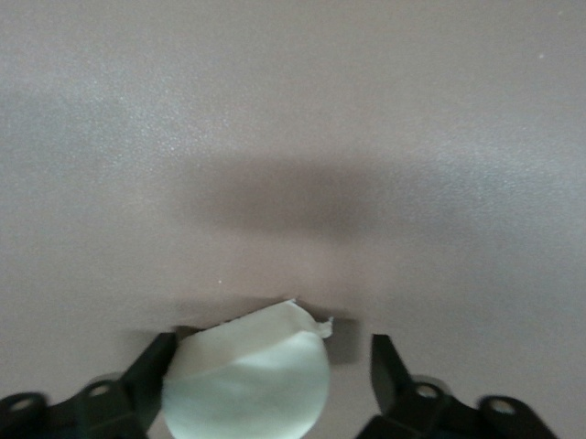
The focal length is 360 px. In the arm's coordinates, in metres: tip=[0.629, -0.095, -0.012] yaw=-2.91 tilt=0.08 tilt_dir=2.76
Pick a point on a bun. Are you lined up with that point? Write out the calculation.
Bun: at (247, 389)
Spot straight below the gripper: (273, 357)
Offset right in the image ≈ -0.008 m
Offset up in the image ≈ 0.009 m (measured in the arm's xy plane; from this camera angle, the point appears below the landing spot)
Image right, in the arm's axes = (cos(yaw), sin(yaw)) = (cos(-2.91), sin(-2.91)) = (-0.973, -0.230)
Image up, in the arm's axes = (-sin(yaw), cos(yaw)) = (0.230, -0.973)
Move = offset right × image right + offset up × image up = -0.008 × (-0.973, -0.230) + 0.009 × (0.230, -0.973) = (0.010, -0.007) m
New position = tip + move = (0.629, -0.095) + (0.010, -0.007) = (0.639, -0.102) m
Distance to move = √(0.010² + (-0.007)²) = 0.012 m
Lined up (within 0.02 m)? 0.012 < 0.02, so yes
